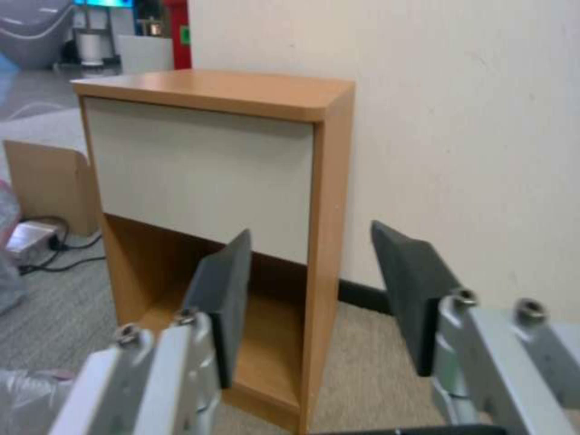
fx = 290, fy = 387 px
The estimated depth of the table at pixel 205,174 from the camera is 43.3 centimeters.
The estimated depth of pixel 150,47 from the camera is 101.6 centimeters.
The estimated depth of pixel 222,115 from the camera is 39.1 centimeters.
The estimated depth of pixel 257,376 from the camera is 57.4 centimeters.
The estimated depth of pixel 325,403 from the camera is 60.9 centimeters.
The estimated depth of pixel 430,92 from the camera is 63.6 centimeters.
